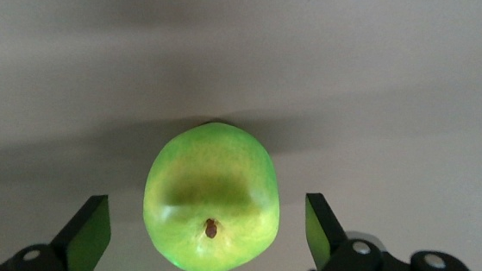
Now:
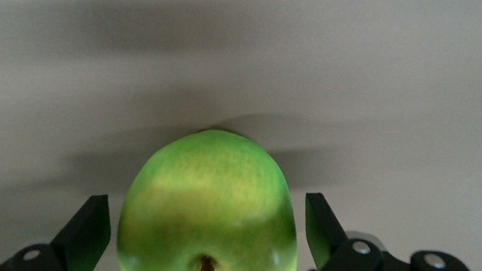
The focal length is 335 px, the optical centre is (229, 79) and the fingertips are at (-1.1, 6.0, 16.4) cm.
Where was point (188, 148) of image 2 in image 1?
[197, 137]
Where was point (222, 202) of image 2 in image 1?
[223, 178]
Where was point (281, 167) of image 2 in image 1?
[270, 152]
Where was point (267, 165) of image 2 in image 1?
[258, 151]
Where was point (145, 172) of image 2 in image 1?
[164, 154]
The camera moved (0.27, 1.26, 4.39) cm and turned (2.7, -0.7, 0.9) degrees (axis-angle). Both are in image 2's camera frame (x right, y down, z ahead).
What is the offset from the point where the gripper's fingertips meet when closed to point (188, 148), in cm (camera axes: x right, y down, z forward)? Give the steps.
In image 1: (197, 137)
Lens distortion: small
Corrected for the turn = (197, 137) rotated by (-2.7, 0.7, -0.9) degrees = (202, 154)
Disparity in x = 202 - 188 = 14 px
Pixels from centre = 202 - 229 = -27 px
Depth = (focal length * move right - pixels from centre * move ahead) / disparity = (335 * 0.27 - (-27) * 4.39) / 14 = (90.45 - (-118.53)) / 14 = 208.98 / 14 = 14.9 cm
Right of the camera = (x - centre x) * depth / focal length = (188 - 229) * 14.9 / 335 = -1.8 cm
Down from the camera = (y - centre y) * depth / focal length = (148 - 79) * 14.9 / 335 = 3.1 cm
Offset = (right, down, depth) - fingertips = (-1.8, 3.1, 14.9) - (-1.1, 6.0, 16.4) = (-0.7, -2.9, -1.5) cm
Between the fingers? no
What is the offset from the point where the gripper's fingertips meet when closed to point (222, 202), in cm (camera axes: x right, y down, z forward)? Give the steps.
In image 1: (223, 178)
Lens distortion: small
Corrected for the turn = (223, 178) rotated by (-2.7, 0.7, -0.9) degrees = (229, 195)
Disparity in x = 229 - 222 = 7 px, too small to triangulate
Depth by eye ~ 13.1 cm
Right of the camera = (x - centre x) * depth / focal length = (222 - 229) * 13.1 / 335 = -0.3 cm
Down from the camera = (y - centre y) * depth / focal length = (202 - 79) * 13.1 / 335 = 4.8 cm
Offset = (right, down, depth) - fingertips = (-0.3, 4.8, 13.1) - (-1.1, 6.0, 16.4) = (0.8, -1.2, -3.3) cm
Between the fingers? maybe
